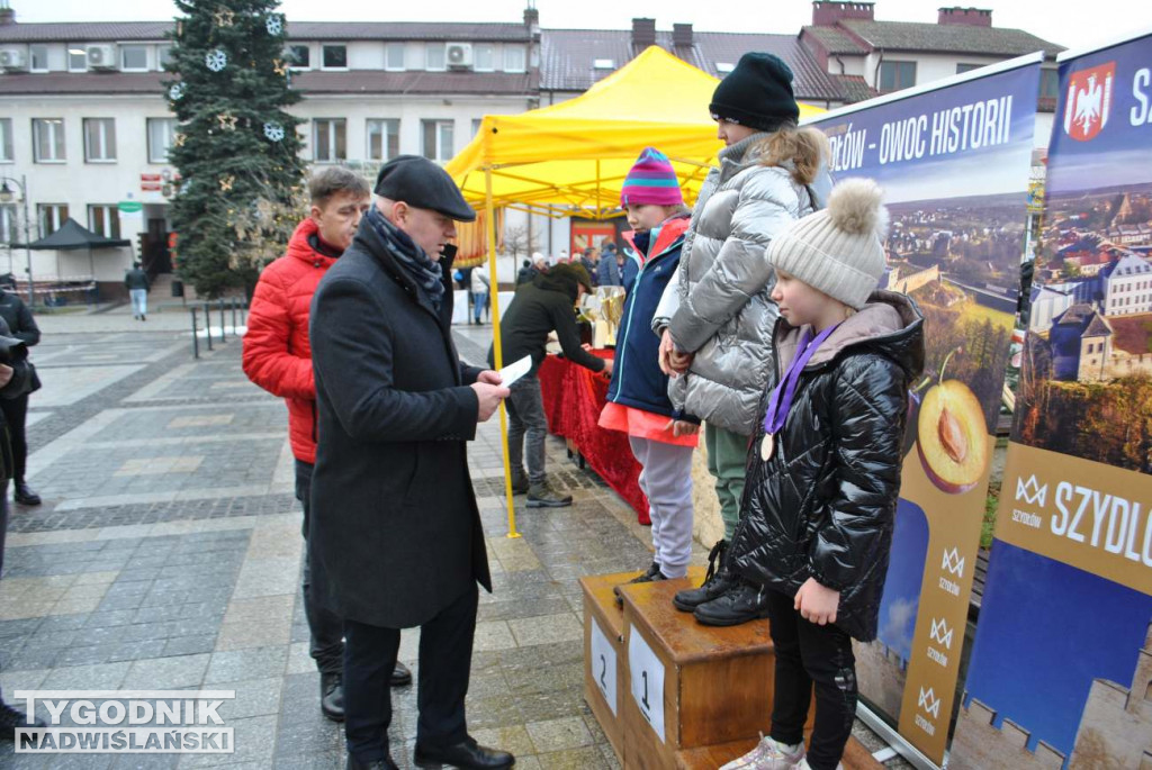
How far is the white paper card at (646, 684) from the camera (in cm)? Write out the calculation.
Endpoints: (631, 624), (663, 743)
Actual size ≈ 38.5 cm
Size in pixels = sqrt((663 - 631)^2 + (743 - 624)^2) = 123 px
Focal length ≈ 780 px
Distance = focal length * actual size / size in pixels = 780 * 38.5 / 123 = 244.1 cm
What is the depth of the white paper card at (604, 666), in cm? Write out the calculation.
Endpoints: (592, 617), (614, 716)
Actual size ≈ 37.3 cm
Size in pixels = sqrt((614 - 592)^2 + (716 - 617)^2) = 101 px
Distance = focal length * actual size / size in pixels = 780 * 37.3 / 101 = 288.1 cm
